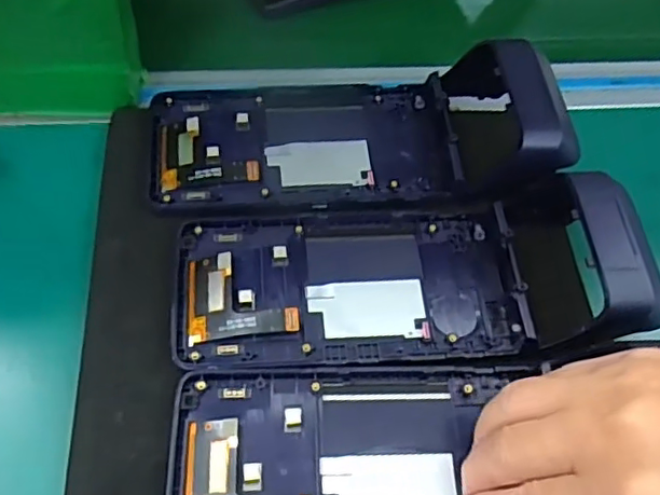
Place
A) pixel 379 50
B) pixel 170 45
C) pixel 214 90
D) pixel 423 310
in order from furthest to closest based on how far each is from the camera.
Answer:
pixel 379 50, pixel 170 45, pixel 214 90, pixel 423 310

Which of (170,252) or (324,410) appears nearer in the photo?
(324,410)

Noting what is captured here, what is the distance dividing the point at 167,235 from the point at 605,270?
0.679 ft

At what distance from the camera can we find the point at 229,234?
32.6 centimetres

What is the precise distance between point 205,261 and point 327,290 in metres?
0.06

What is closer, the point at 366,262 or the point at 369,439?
the point at 369,439

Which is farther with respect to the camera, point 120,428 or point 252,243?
point 252,243

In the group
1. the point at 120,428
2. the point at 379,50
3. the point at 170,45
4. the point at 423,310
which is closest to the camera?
the point at 120,428

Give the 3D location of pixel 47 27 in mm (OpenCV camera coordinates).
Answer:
(-141, -110, 323)

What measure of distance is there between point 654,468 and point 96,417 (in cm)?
21.8

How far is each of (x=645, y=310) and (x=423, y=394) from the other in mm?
102

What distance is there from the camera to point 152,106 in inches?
14.40

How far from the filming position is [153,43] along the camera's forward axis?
1.362ft

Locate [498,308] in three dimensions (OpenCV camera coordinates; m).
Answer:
(0.083, 0.030, 0.317)

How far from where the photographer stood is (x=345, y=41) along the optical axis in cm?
48.0

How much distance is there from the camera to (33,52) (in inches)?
13.33

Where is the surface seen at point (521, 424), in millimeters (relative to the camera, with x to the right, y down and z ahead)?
(67, 62, 225)

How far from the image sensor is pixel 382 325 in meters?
0.31

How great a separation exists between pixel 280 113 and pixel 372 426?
18.4cm

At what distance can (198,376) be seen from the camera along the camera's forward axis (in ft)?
0.94

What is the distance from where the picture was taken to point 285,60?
0.47m

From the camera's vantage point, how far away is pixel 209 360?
0.29 metres

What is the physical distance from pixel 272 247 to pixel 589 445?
0.579 ft
